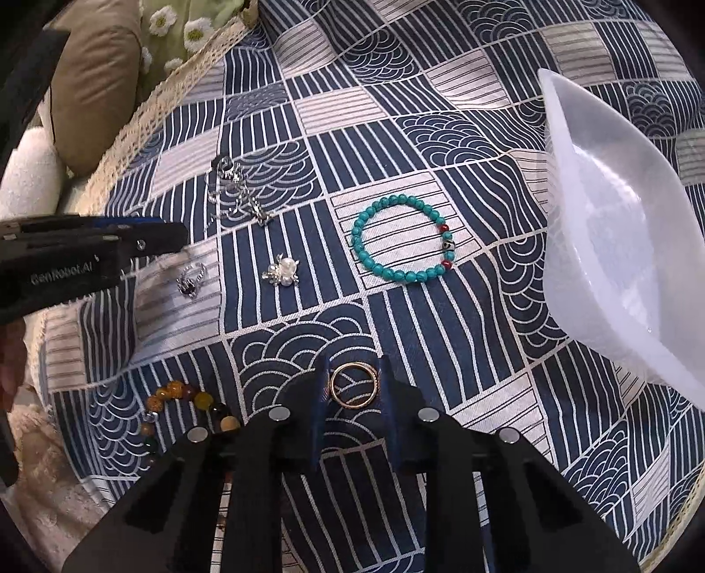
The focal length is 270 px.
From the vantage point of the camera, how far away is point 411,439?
69mm

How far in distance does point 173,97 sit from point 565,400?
440 millimetres

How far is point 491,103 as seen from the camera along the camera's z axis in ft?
0.677

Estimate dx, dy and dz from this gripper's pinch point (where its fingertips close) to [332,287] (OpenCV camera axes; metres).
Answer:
(-0.011, -0.039, 0.012)

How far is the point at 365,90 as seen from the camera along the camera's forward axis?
0.721 ft

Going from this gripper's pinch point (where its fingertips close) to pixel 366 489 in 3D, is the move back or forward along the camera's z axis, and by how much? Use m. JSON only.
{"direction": "back", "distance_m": 0.025}

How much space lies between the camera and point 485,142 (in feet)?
0.605

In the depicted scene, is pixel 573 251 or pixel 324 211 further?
pixel 324 211

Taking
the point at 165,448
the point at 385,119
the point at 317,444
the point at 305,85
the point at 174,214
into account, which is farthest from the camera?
the point at 305,85

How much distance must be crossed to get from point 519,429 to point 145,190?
334 mm

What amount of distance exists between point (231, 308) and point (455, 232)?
13.7 cm

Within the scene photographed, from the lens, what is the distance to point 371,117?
199 mm

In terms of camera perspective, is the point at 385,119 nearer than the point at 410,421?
No

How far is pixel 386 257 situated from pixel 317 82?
0.238 meters

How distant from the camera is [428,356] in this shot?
12.6cm

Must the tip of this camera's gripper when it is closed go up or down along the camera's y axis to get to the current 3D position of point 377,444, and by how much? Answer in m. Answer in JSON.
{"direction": "down", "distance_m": 0.034}

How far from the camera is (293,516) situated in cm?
10.0

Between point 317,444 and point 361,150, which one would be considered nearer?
point 317,444

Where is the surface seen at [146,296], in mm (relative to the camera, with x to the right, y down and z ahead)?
(-139, 2, 147)

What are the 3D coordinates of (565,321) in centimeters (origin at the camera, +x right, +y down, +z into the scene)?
(12.2, 1.6, 11.8)

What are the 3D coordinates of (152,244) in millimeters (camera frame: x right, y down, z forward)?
(-101, -25, 109)

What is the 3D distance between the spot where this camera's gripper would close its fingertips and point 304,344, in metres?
0.027

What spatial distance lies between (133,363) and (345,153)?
0.681 feet

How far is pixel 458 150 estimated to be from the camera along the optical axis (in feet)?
0.591

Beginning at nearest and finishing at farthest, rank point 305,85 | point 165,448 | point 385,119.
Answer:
point 165,448 < point 385,119 < point 305,85

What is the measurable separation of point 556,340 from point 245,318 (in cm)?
17.8

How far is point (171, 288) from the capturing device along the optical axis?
148 millimetres
